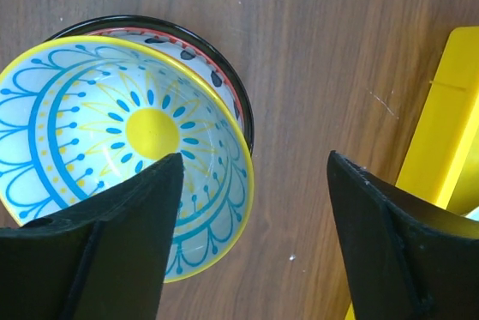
Toward the dark-rimmed bowl at (231, 77), does the yellow-rimmed bowl at (122, 132) need to move up or down in the image?

up

When the yellow-rimmed bowl at (122, 132) is moved to the dark-rimmed bowl at (231, 77), does it go right or left in the photo?

right

